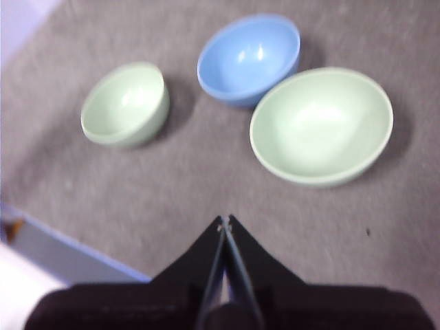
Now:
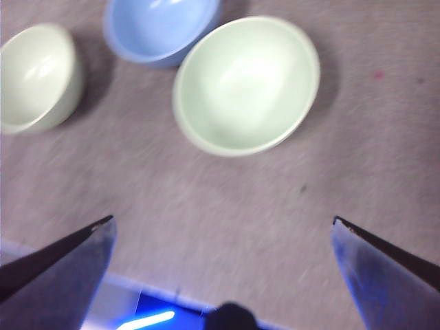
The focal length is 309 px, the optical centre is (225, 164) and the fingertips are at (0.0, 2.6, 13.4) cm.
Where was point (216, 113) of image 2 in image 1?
[285, 148]
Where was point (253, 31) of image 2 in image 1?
[329, 82]
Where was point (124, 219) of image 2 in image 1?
[181, 232]
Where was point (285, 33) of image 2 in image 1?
[361, 84]
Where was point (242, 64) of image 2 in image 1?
[314, 110]
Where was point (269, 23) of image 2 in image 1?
[345, 76]
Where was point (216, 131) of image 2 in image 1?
[283, 162]
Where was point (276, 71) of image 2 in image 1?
[348, 119]
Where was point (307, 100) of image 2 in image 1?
[381, 142]
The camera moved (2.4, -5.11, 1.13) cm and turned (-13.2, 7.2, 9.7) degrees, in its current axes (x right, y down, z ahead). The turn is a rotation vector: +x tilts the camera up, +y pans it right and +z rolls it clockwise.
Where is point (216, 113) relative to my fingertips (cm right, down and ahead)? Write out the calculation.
In image 1: (285, 148)
Lens distortion: small
Without the rotation = (285, 148) rotated by (13.2, -7.2, -9.7) degrees = (237, 69)
Shift in y = 69 - 113 = -44 px
Pixels from centre = 69 - 164 = -95 px
Depth = (focal length * move down - pixels from centre * move ahead) / shift = (309 * (-5.11) - (-95) * 1.13) / (-44) = (-1578.99 - (-107.35)) / (-44) = -1471.64 / (-44) = 33.4 cm
Right of the camera = (x - centre x) * depth / focal length = (216 - 225) * 33.4 / 309 = -1.0 cm
Down from the camera = (y - centre y) * depth / focal length = (113 - 164) * 33.4 / 309 = -5.5 cm
Offset = (right, down, depth) - fingertips = (-1.0, -5.5, 33.4) - (0.0, 2.6, 13.4) = (-1.0, -8.1, 20.0) cm
Is that point where the fingertips would close? no
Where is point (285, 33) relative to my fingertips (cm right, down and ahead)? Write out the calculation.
In image 1: (361, 84)
Lens distortion: small
Without the rotation = (361, 84) rotated by (13.2, -7.2, -9.7) degrees = (306, -13)
Shift in y = -13 - 33 = -46 px
Pixels from centre = -13 - 164 = -177 px
Depth = (focal length * move down - pixels from centre * move ahead) / shift = (309 * (-5.11) - (-177) * 1.13) / (-46) = (-1578.99 - (-200.01)) / (-46) = -1378.98 / (-46) = 30.0 cm
Right of the camera = (x - centre x) * depth / focal length = (285 - 225) * 30.0 / 309 = 5.8 cm
Down from the camera = (y - centre y) * depth / focal length = (33 - 164) * 30.0 / 309 = -12.7 cm
Offset = (right, down, depth) - fingertips = (5.8, -12.7, 30.0) - (0.0, 2.6, 13.4) = (5.8, -15.3, 16.6) cm
Is that point where the fingertips would close? no
